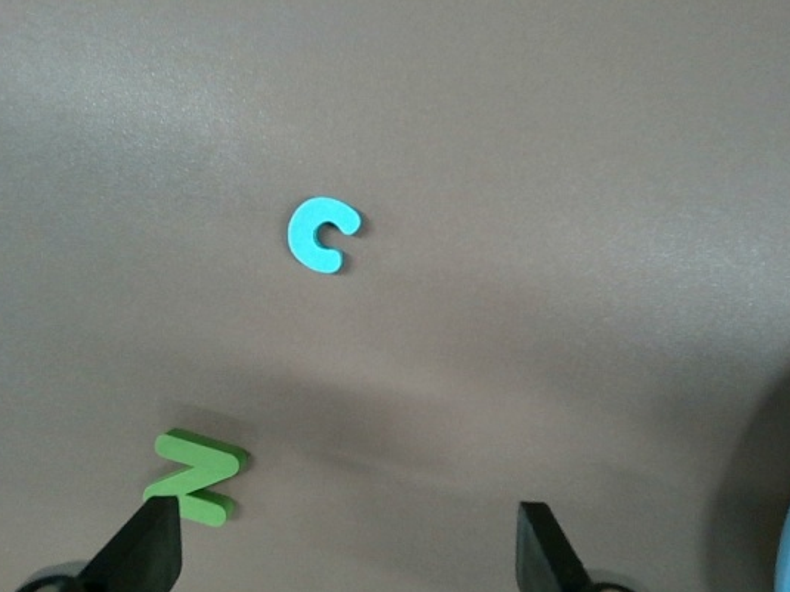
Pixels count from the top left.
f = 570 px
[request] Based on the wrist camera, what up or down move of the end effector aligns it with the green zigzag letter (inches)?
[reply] 0.2 inches up.
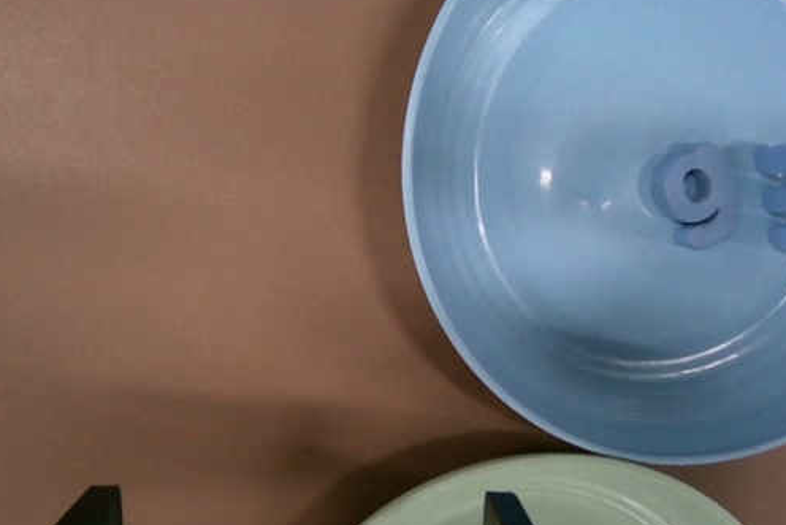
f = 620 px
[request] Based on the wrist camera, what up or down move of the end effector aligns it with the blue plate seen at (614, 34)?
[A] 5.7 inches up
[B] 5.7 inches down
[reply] A
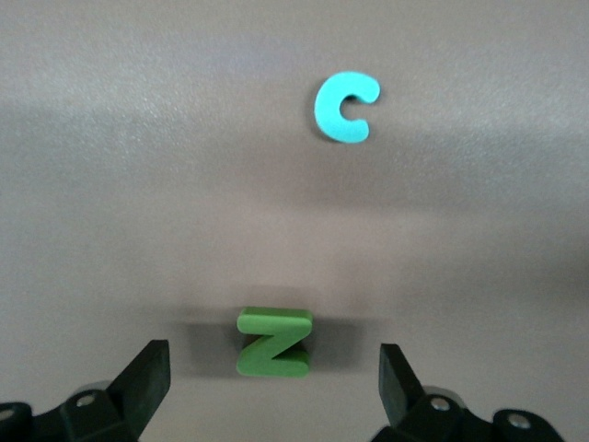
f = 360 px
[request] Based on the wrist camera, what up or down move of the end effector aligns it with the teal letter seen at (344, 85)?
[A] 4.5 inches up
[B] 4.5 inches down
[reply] A
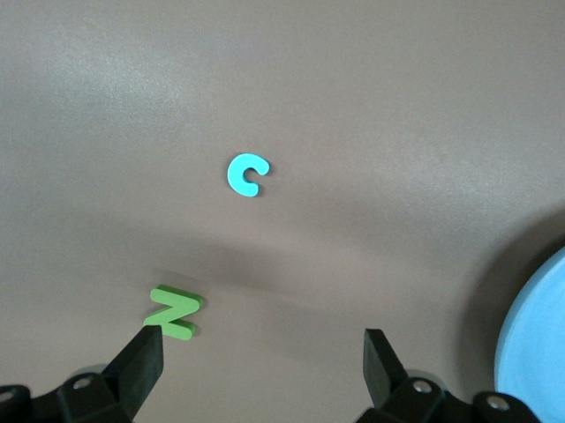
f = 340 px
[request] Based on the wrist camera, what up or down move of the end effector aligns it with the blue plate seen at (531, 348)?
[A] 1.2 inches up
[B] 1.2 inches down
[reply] B
